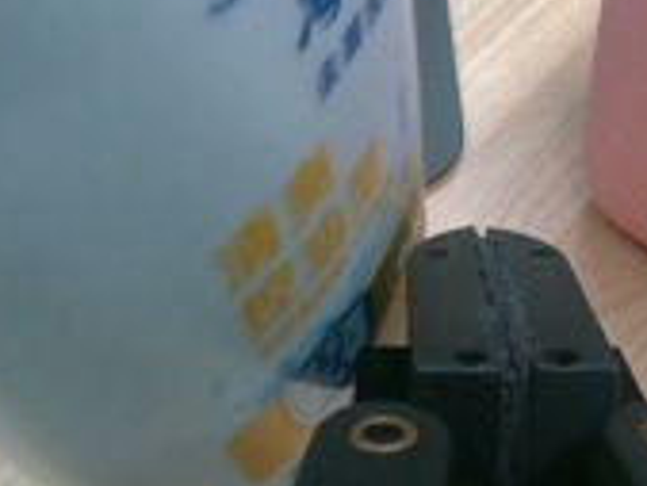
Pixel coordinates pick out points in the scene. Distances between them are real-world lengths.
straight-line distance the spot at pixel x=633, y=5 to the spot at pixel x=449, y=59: 7.2 centimeters
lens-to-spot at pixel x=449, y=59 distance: 19.3 centimeters
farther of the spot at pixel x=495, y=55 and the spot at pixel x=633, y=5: The spot at pixel x=495, y=55
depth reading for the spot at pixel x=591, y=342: 8.1 centimeters
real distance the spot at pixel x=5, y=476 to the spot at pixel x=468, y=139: 11.3 centimeters
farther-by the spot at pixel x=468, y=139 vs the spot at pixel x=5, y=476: 2.9 centimeters
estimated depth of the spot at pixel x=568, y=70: 18.8 centimeters
